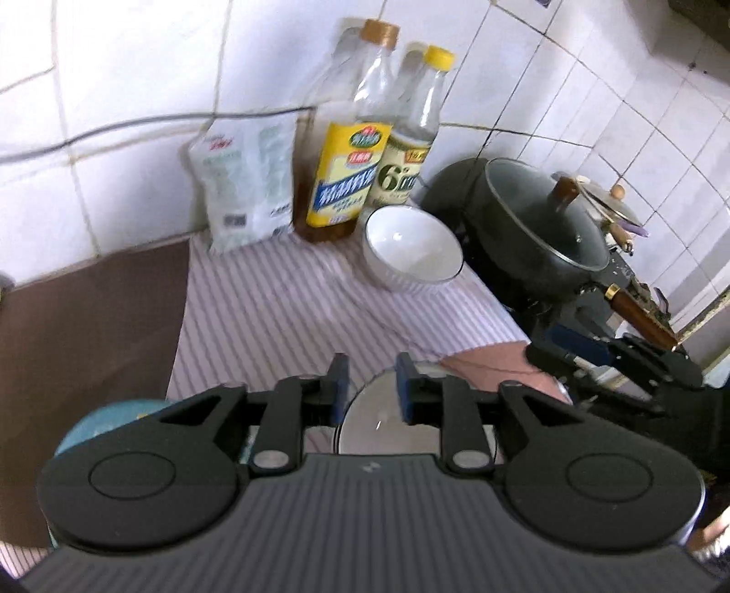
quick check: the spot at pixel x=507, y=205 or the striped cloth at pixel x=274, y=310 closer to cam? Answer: striped cloth at pixel x=274, y=310
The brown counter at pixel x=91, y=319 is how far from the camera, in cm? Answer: 26.2
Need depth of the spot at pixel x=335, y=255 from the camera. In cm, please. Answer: 42.1
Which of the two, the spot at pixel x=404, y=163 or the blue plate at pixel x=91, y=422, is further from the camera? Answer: spot at pixel x=404, y=163
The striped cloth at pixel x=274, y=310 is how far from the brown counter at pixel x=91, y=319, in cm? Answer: 20.5
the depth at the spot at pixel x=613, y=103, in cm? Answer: 70.8
